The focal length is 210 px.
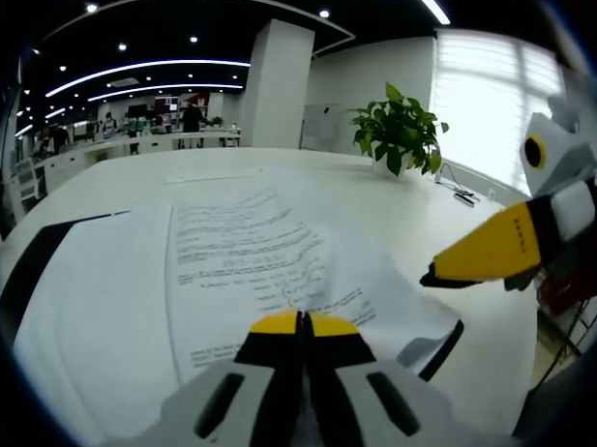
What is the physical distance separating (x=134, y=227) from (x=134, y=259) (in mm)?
68

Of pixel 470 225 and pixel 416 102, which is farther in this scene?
pixel 416 102

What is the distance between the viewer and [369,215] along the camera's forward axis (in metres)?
0.32

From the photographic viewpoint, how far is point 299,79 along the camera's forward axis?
7.901 feet

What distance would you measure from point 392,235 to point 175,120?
5213 millimetres

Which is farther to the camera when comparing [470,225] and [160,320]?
[470,225]

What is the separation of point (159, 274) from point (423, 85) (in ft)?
9.34

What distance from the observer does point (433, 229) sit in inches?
11.93

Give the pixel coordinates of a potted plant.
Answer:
(398,134)

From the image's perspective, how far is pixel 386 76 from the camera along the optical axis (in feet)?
6.92

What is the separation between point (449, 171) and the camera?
1.70 metres

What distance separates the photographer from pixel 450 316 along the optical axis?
0.378 feet

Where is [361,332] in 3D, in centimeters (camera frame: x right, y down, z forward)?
(3.8, 6.7, 10.8)

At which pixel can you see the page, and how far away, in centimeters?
(244,251), 17.5 centimeters

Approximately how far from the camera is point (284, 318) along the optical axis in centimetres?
9.7

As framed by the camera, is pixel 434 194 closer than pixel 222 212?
No

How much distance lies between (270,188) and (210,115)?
7073 mm

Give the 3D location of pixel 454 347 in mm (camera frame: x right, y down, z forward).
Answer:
(118, 96, 99)

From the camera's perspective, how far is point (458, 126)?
1.51 metres
